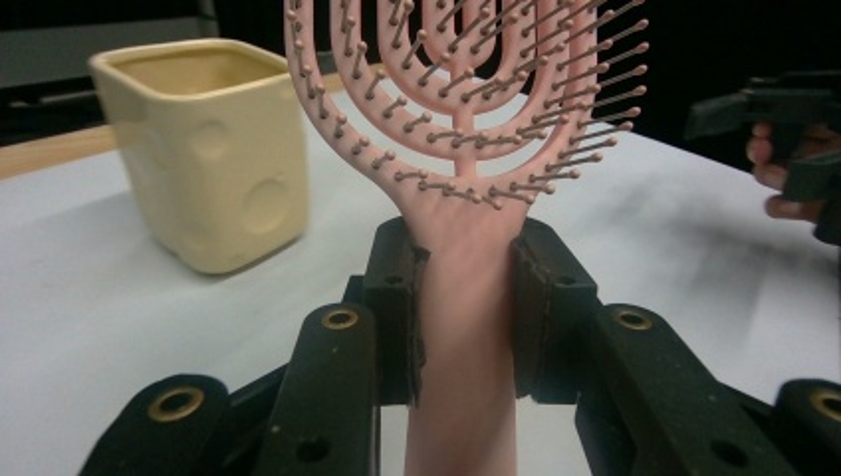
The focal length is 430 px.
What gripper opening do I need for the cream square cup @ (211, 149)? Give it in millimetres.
For the cream square cup @ (211, 149), the width is 101 mm.
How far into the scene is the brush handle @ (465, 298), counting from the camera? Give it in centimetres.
Relative to the camera, the brush handle @ (465, 298) sits at a depth of 9.2 cm.
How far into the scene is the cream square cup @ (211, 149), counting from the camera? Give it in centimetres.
From the lens, the cream square cup @ (211, 149) is about 20.2 cm away.
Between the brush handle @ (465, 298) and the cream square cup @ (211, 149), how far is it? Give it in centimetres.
The 3D distance between the cream square cup @ (211, 149) and the brush handle @ (465, 298) comes to 16.4 cm.
